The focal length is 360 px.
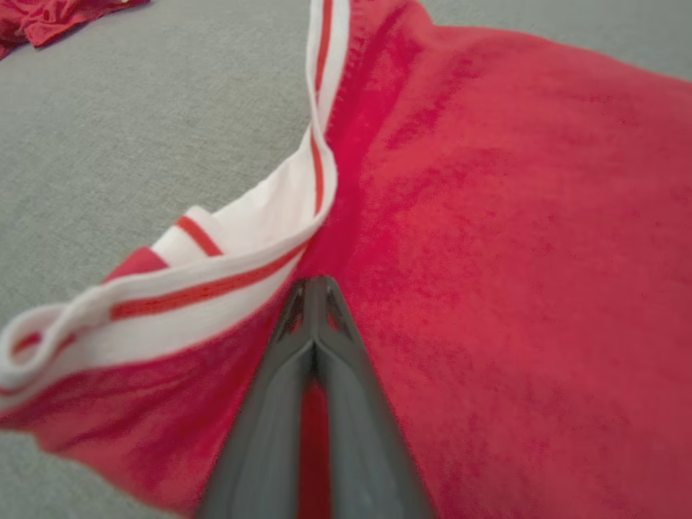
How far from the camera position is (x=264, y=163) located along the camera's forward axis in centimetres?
15.7

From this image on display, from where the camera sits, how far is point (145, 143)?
0.585 ft

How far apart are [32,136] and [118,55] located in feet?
0.314

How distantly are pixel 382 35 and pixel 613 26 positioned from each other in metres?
0.160

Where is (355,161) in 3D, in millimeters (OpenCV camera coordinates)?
(3, -34, 126)

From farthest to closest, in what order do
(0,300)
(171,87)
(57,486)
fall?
1. (171,87)
2. (0,300)
3. (57,486)

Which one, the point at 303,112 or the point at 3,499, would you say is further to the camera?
the point at 303,112

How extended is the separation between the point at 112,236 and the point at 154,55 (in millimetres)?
173

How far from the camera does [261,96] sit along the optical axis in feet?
0.617

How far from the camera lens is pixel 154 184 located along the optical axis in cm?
15.9

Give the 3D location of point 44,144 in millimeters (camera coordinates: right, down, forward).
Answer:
(-185, -71, 193)

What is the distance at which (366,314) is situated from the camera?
0.107 meters

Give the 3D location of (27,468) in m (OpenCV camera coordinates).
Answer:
(-0.107, 0.071, 0.104)

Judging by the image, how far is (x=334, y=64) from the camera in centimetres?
12.1

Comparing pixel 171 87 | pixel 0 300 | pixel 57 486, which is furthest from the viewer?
pixel 171 87

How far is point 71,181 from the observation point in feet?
0.558

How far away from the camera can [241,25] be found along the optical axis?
0.831 ft

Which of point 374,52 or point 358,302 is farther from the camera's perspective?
point 374,52

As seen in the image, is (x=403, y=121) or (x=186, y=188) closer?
(x=403, y=121)

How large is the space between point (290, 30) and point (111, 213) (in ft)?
0.572

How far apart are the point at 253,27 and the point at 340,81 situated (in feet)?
0.577

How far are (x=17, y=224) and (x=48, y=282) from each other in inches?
2.08

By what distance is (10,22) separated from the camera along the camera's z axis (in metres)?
0.298
